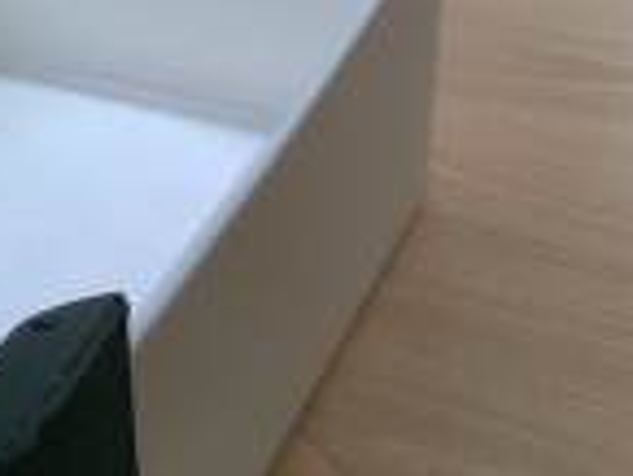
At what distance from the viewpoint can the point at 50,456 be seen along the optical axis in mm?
75

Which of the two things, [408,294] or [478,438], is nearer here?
[478,438]

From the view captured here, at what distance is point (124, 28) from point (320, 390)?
134 mm

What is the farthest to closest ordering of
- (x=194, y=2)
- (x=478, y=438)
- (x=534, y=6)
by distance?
(x=534, y=6) > (x=194, y=2) > (x=478, y=438)

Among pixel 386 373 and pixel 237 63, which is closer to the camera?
pixel 386 373

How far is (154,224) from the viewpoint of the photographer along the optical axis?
265 millimetres

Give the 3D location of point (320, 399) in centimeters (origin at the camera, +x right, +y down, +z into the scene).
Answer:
(0.1, 3.8, 22.0)

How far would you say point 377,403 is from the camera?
0.217 m

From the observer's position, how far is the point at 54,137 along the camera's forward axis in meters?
0.296

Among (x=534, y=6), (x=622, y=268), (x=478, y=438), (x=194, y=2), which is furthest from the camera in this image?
(x=534, y=6)

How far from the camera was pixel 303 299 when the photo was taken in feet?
0.616

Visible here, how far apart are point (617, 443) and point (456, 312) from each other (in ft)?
0.167

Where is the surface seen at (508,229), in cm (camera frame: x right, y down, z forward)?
(5.1, -0.2, 25.2)

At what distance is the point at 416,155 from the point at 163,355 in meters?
0.132

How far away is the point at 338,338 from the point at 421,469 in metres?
0.036

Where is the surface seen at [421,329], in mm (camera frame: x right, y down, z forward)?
(26, 23, 231)

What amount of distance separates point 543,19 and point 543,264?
0.109 metres

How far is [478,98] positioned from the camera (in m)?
0.292

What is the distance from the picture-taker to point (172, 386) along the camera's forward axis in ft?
0.423

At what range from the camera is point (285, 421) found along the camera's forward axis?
0.204m

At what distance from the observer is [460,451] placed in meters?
0.206

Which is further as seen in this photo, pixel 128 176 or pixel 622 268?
pixel 128 176

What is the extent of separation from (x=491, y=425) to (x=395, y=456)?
23 millimetres
